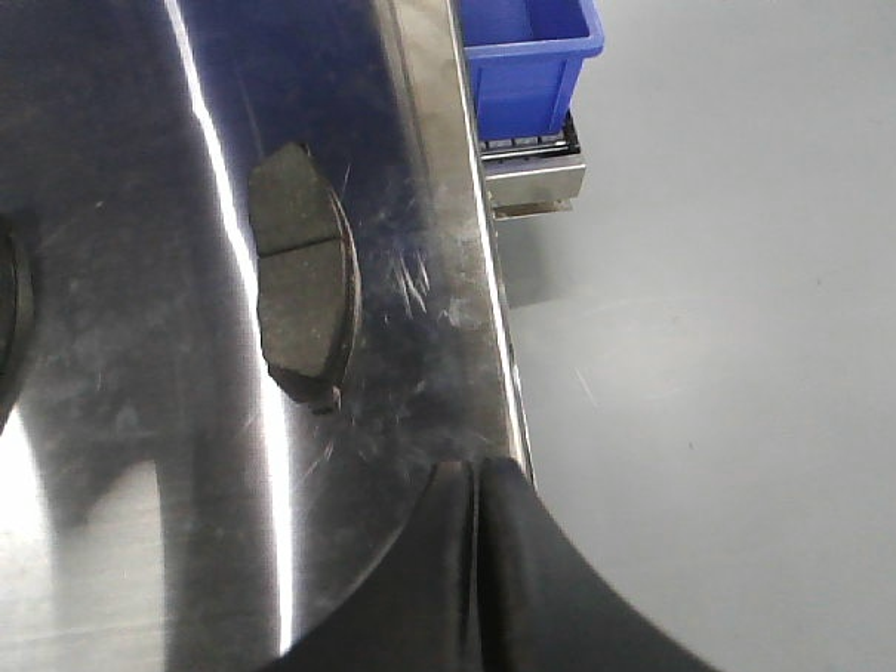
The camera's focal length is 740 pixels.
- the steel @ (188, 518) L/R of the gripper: left
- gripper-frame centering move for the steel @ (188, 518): left 10 centimeters; down 8 centimeters
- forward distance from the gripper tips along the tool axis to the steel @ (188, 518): 12 centimeters
